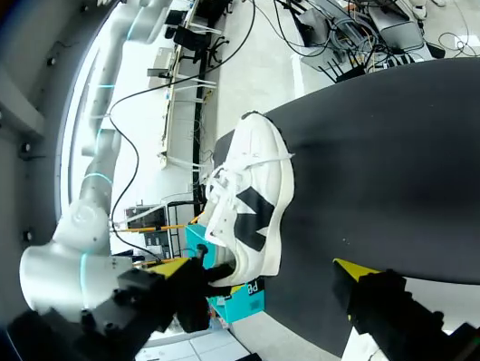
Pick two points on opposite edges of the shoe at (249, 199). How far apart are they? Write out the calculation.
True size: about 12.7 cm
Edge pixels: (207, 199), (291, 199)
Apparent size = 291 - 207 = 84 px
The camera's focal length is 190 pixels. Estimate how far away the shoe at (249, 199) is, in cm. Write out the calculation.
Depth = focal length * true size / apparent size = 190 * 12.7 / 84 = 28.7 cm
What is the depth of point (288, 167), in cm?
28.0
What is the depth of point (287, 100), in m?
1.528
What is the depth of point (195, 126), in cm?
335.4
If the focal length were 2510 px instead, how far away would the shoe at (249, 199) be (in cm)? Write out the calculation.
Depth = focal length * true size / apparent size = 2510 * 12.7 / 84 = 379.5 cm
